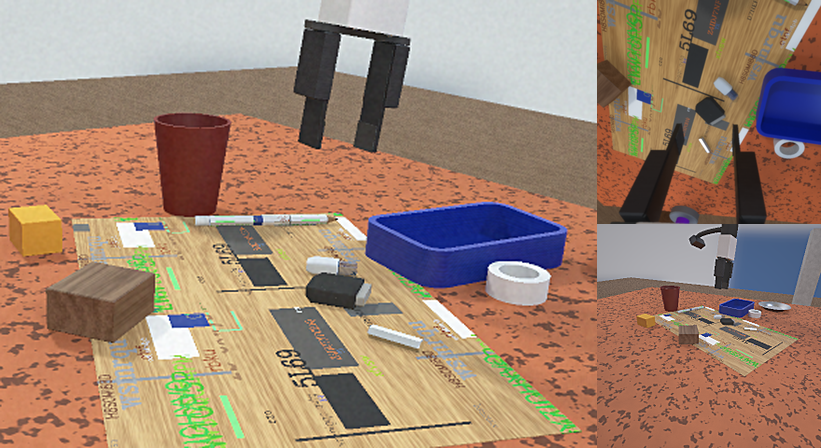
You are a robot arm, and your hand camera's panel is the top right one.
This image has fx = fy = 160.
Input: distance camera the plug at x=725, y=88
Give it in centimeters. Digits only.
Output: 24.2
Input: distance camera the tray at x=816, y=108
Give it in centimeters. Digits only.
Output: 23.6
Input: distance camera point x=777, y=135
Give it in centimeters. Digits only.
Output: 24.5
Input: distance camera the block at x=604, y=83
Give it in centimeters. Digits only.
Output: 26.5
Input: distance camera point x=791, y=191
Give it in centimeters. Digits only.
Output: 36.0
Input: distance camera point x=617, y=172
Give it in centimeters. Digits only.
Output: 46.8
